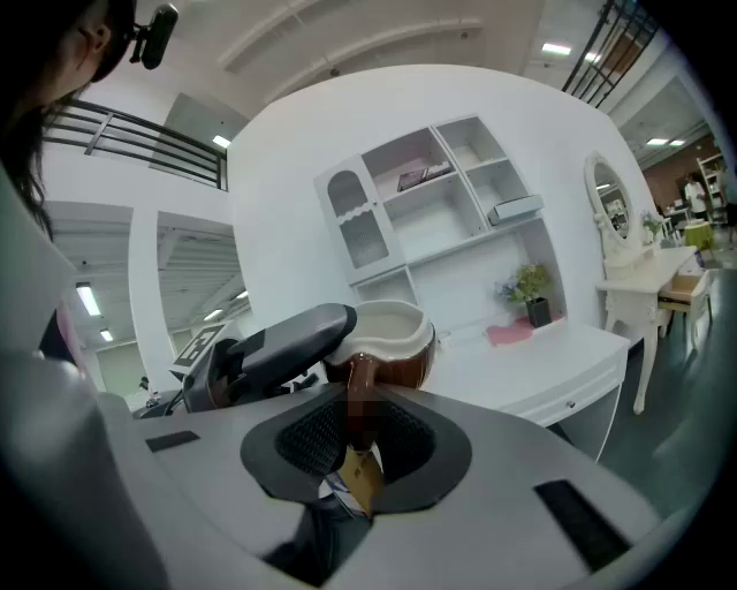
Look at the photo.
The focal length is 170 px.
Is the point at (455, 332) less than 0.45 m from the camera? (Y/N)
N

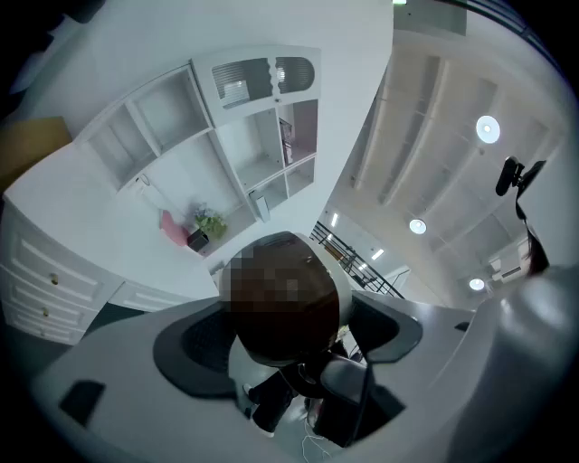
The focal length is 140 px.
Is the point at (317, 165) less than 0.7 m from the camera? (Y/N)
N

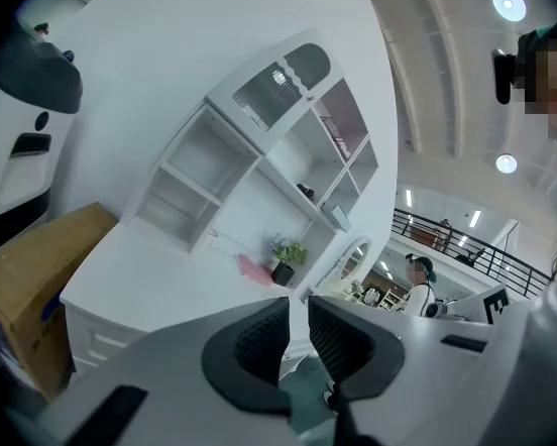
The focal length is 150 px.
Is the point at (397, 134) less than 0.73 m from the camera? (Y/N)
N

